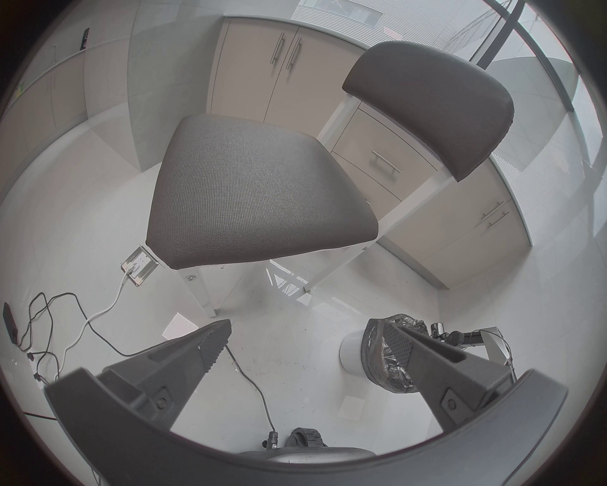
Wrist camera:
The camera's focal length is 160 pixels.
which is deeper the point at (233, 134) or the point at (272, 381) point at (272, 381)
what depth is the point at (180, 184) at
Use cm. 16
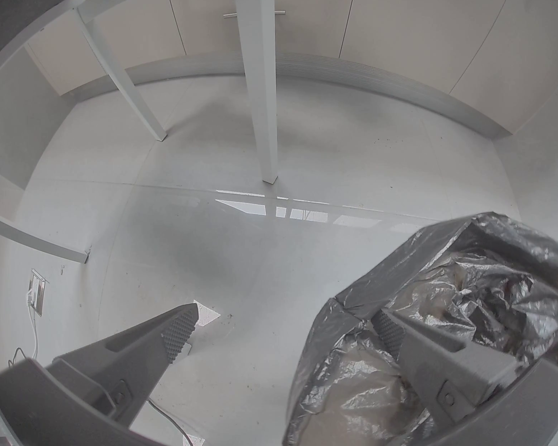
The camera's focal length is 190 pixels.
which is deeper the point at (201, 192) or the point at (149, 77) point at (149, 77)
what depth is the point at (327, 202) at
Use cm. 37
